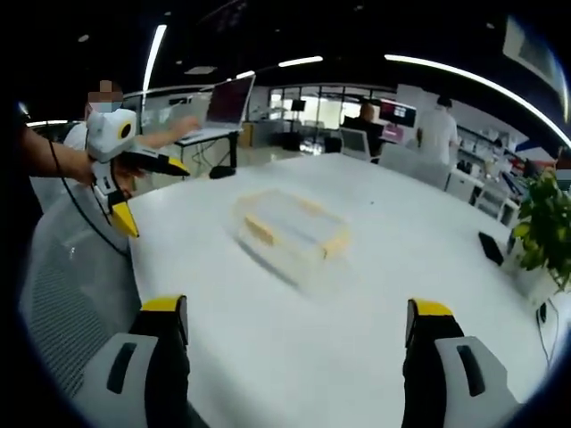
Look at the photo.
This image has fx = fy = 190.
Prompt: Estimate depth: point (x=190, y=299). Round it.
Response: 21 cm.

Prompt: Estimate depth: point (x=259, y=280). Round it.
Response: 26 cm.

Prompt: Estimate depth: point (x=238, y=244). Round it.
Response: 32 cm.

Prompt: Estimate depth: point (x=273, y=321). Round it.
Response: 20 cm.

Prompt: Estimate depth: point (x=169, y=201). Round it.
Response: 44 cm.

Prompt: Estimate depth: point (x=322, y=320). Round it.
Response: 21 cm.

